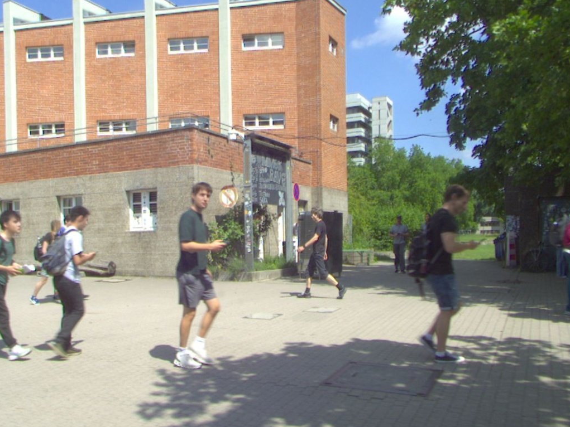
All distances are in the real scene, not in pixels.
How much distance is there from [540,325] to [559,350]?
1.49 meters

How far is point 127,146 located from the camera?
1615cm

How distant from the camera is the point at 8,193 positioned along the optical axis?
18230 mm

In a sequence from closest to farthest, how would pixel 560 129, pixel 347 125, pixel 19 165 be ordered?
1. pixel 560 129
2. pixel 19 165
3. pixel 347 125

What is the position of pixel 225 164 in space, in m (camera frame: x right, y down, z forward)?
(-1.84, -1.46, 16.90)

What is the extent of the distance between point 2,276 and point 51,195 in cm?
1225

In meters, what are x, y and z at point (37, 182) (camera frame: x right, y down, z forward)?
(-8.38, -1.05, 17.68)

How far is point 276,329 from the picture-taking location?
785cm

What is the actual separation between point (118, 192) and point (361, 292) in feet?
27.3

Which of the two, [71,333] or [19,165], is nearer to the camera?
[71,333]

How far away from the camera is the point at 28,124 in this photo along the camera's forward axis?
23.7m

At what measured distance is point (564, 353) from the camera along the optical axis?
20.3ft

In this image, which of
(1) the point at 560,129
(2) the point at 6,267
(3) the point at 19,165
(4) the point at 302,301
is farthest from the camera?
(3) the point at 19,165

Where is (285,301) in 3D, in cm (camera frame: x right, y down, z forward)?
(-1, 163, 1055)

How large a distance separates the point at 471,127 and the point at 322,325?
2122cm

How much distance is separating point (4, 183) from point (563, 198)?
18.4 metres

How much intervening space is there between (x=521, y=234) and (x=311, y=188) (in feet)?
26.1

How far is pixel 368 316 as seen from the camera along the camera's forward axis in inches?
348

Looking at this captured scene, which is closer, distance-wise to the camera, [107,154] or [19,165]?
[107,154]

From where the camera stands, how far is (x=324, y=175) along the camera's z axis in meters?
23.9

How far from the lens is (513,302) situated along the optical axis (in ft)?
33.3

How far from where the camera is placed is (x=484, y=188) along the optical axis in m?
29.8

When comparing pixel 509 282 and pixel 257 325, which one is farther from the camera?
pixel 509 282
